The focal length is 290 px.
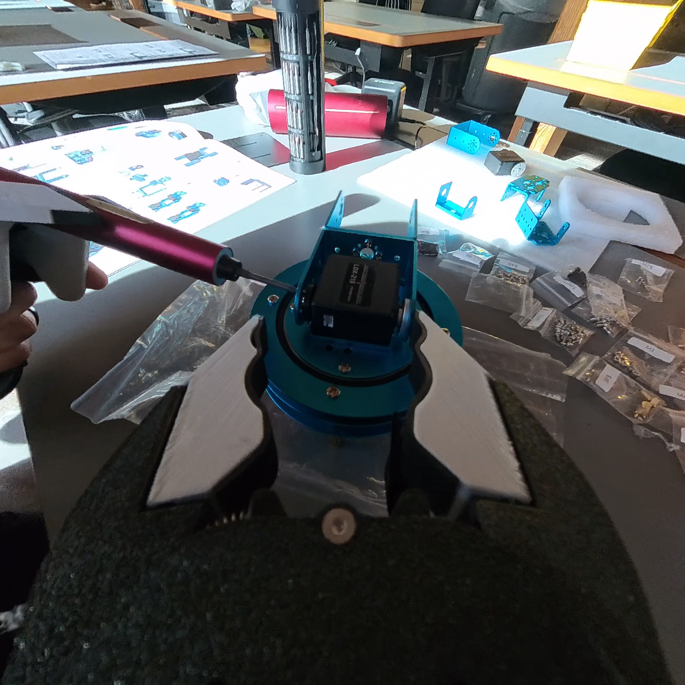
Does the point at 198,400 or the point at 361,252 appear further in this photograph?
the point at 361,252

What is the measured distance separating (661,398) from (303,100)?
47.8 cm

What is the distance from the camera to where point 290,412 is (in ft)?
0.462

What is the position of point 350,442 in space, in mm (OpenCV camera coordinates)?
(5, 68, 195)

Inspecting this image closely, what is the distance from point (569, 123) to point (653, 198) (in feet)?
2.742

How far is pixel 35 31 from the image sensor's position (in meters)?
1.046

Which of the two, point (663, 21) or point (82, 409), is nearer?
point (82, 409)

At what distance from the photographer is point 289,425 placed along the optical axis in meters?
0.201

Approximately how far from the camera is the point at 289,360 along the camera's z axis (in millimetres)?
141

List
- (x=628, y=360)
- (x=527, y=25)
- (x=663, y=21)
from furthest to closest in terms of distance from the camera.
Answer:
(x=527, y=25), (x=663, y=21), (x=628, y=360)

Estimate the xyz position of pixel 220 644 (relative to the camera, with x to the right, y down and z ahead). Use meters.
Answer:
(-0.017, 0.041, 0.039)

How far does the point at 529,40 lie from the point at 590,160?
1.051 m

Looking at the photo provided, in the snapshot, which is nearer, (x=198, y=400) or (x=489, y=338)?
(x=198, y=400)

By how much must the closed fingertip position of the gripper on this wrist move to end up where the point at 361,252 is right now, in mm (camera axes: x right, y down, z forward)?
(12, -37, 16)

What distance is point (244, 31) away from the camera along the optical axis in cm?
206.5

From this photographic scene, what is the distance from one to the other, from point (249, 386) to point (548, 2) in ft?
12.335

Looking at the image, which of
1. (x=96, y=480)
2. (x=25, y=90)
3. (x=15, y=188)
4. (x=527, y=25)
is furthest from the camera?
(x=527, y=25)

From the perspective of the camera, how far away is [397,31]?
4.048 ft

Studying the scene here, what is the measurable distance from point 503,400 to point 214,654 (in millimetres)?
81

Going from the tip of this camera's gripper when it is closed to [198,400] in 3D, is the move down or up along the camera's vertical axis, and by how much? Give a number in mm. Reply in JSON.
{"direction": "down", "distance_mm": 32}

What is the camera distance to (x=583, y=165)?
89.01 inches

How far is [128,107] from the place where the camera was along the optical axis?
2.609 ft

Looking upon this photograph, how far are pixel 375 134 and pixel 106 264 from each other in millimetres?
467

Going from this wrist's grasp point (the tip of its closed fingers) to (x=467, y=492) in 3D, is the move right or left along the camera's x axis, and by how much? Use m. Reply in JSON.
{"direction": "right", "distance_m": 0.027}

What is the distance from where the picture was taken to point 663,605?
0.149 metres

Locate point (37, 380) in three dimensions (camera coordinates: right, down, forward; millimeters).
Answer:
(-231, 29, 218)

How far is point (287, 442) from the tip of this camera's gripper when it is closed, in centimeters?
10.0
